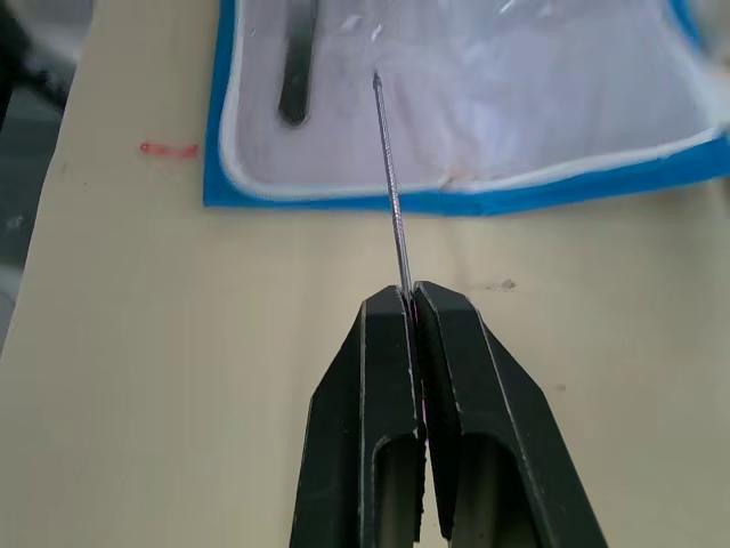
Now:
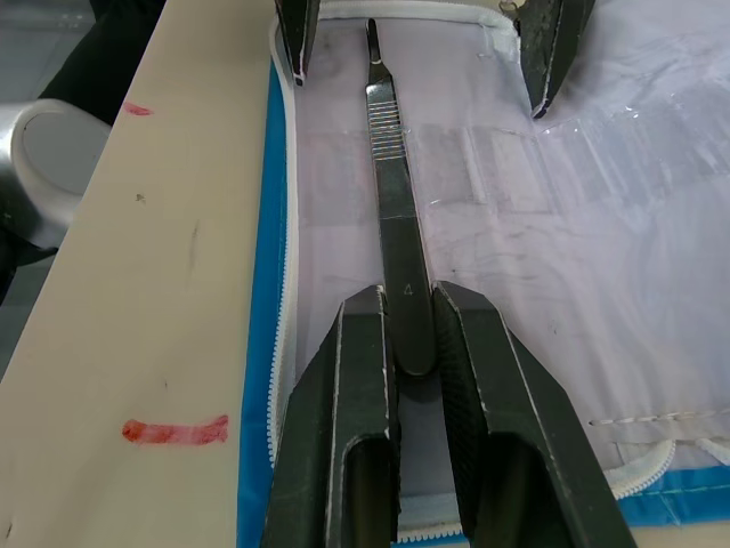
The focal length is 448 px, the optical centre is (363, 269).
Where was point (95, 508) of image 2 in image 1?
[128, 181]
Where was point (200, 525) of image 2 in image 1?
[183, 192]
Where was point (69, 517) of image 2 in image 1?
[115, 184]
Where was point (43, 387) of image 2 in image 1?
[91, 124]
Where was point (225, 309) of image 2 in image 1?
[195, 90]
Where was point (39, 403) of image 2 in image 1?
[90, 131]
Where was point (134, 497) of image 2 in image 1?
[148, 178]
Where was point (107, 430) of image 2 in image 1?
[131, 147]
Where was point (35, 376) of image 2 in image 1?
[85, 118]
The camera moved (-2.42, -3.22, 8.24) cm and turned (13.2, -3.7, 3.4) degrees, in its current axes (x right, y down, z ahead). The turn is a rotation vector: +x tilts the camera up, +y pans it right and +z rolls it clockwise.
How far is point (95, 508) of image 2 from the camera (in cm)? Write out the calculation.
Same point in image 1: (128, 181)
Lens distortion: small
Without the rotation = (128, 181) rotated by (-13.2, 3.7, -3.4) degrees = (165, 299)
Disparity in y = 299 − 508 = -209 px
Pixels from centre = 299 − 269 = 30 px
Depth = (focal length × move down − pixels from centre × move ahead) ÷ disparity = (448 × (-3.22) − 30 × 8.24) ÷ (-209) = (-1442.56 − 247.2) ÷ (-209) = -1689.76 ÷ (-209) = 8.1 cm
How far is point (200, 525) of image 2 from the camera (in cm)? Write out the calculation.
Same point in image 1: (183, 192)
Lens distortion: small
Without the rotation = (183, 192) rotated by (-13.2, 3.7, -3.4) degrees = (216, 306)
Disparity in y = 306 − 525 = -219 px
Pixels from centre = 306 − 269 = 37 px
Depth = (focal length × move down − pixels from centre × move ahead) ÷ disparity = (448 × (-3.22) − 37 × 8.24) ÷ (-219) = (-1442.56 − 304.88) ÷ (-219) = -1747.44 ÷ (-219) = 8.0 cm
